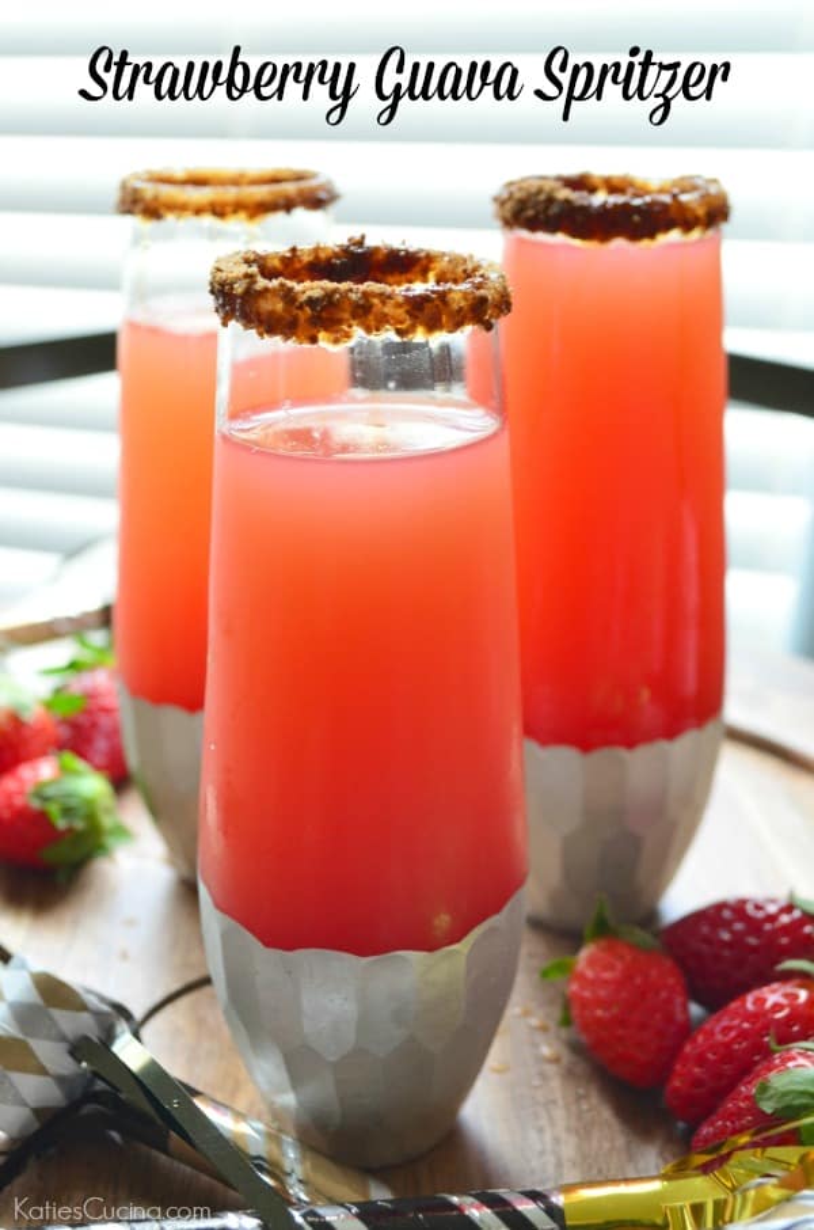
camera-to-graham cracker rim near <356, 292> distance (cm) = 36.8
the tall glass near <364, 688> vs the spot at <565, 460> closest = tall glass near <364, 688>
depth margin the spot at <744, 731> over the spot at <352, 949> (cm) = 16.6
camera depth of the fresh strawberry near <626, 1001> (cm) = 42.8
